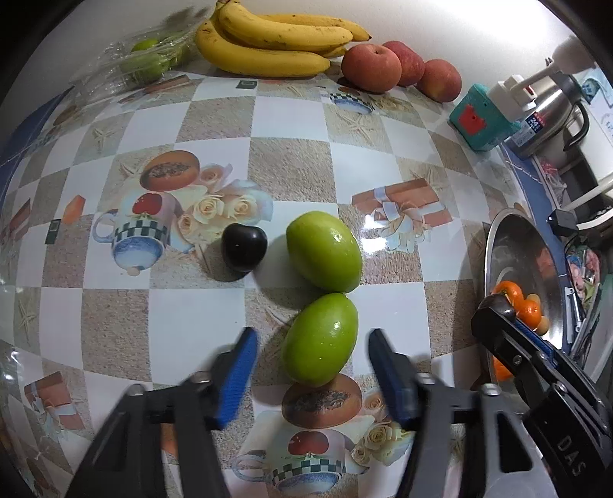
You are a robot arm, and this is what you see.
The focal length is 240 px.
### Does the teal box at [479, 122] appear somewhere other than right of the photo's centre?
no

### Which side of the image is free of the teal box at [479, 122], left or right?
left

